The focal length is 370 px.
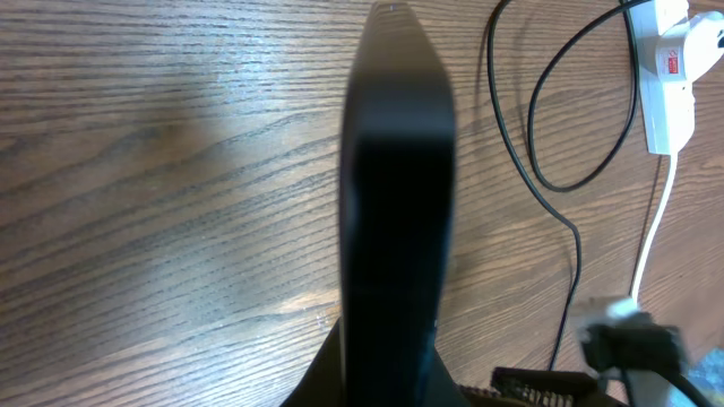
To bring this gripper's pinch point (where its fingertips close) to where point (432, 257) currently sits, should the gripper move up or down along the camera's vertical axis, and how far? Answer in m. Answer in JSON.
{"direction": "up", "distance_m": 0.027}

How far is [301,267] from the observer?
0.813ft

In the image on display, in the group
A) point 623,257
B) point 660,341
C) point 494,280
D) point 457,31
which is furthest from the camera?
point 623,257

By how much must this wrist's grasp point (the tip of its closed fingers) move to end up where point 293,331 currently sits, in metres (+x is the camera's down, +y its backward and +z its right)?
(0.055, -0.160, -0.047)

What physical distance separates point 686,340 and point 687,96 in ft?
1.626

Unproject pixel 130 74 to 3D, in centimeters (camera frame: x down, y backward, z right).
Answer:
(-6.4, -17.9, -11.4)

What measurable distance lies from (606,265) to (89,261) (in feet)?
1.709

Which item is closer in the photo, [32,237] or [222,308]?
[32,237]

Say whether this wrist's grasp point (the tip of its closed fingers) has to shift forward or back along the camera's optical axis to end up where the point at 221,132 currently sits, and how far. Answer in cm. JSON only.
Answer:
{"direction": "forward", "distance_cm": 10.9}

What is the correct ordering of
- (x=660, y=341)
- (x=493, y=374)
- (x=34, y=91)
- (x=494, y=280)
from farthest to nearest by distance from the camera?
1. (x=494, y=280)
2. (x=493, y=374)
3. (x=660, y=341)
4. (x=34, y=91)

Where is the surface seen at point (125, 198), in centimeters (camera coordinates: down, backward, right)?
(-0.3, -18.9, -12.3)

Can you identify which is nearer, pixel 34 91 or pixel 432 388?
pixel 432 388

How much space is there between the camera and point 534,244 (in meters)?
0.371

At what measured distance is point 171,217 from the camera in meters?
0.202

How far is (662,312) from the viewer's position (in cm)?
57.6

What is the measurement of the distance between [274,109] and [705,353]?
3.159 ft

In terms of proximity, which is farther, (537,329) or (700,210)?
(700,210)

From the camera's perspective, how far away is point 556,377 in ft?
0.853

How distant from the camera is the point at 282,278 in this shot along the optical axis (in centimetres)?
24.2

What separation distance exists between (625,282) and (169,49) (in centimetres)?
57.4

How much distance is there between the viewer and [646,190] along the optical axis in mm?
464

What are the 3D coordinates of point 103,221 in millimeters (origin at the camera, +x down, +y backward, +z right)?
(9, -186, -133)

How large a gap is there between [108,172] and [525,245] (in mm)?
346

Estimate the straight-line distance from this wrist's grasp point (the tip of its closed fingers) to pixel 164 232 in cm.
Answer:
15.3

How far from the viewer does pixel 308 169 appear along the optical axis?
235mm

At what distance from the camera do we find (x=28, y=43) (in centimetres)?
15.9

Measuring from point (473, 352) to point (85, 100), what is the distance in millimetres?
362
